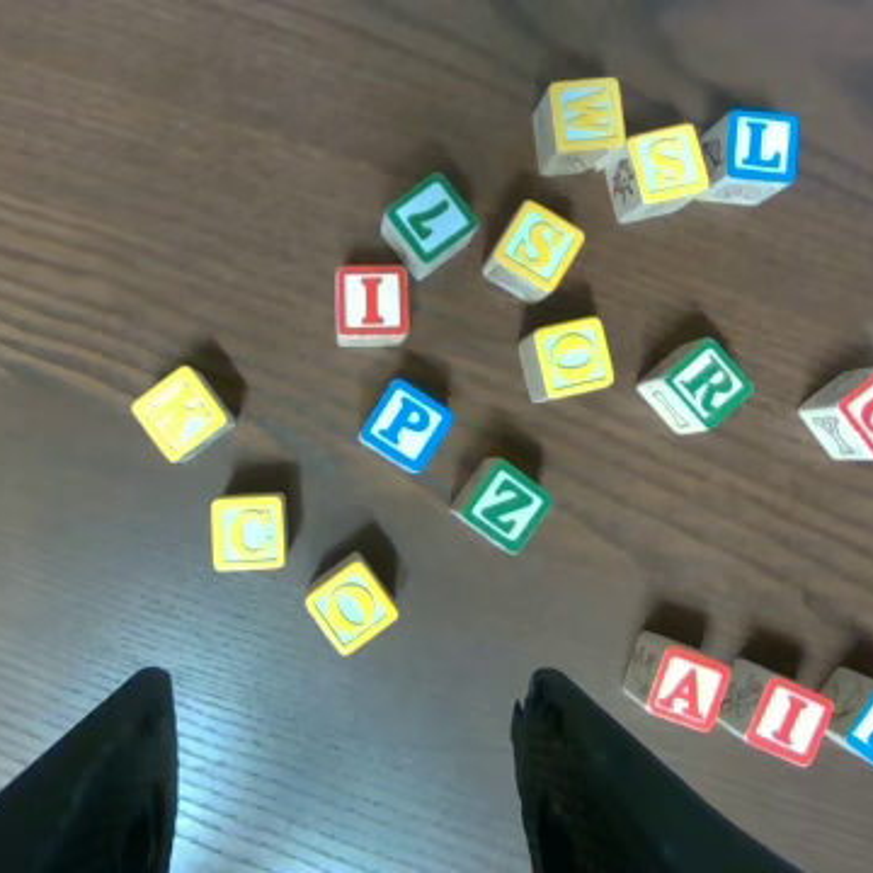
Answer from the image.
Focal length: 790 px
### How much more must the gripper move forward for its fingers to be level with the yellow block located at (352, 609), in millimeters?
192 millimeters

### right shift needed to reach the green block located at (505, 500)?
yes

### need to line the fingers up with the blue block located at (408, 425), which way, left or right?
right

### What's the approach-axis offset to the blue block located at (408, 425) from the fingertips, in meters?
0.228 meters

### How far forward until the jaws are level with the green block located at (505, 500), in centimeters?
21.4 centimeters

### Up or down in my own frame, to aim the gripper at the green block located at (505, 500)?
down

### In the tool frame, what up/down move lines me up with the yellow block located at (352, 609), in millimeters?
down by 137 millimeters

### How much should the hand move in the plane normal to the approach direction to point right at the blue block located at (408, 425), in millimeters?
right by 29 millimeters and down by 69 millimeters

